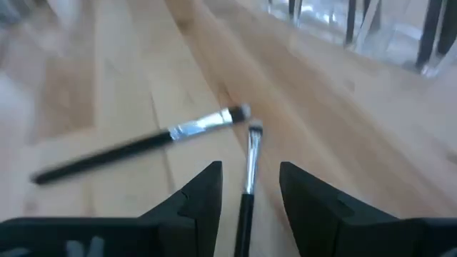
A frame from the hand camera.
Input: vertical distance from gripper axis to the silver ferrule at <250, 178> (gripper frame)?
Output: 1.6cm down
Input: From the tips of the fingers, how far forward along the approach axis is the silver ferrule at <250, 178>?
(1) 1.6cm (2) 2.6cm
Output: (1)
